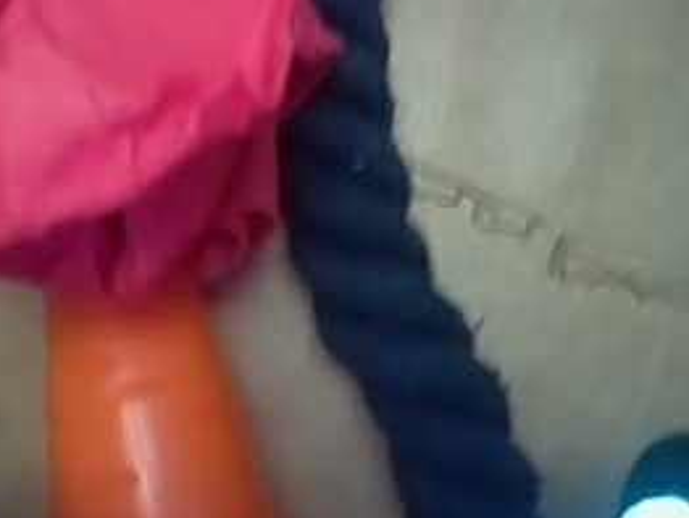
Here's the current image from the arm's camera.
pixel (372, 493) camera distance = 5 in
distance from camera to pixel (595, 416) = 5 in
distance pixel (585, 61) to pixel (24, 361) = 3 in
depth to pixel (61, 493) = 4 in
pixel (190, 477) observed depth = 4 in
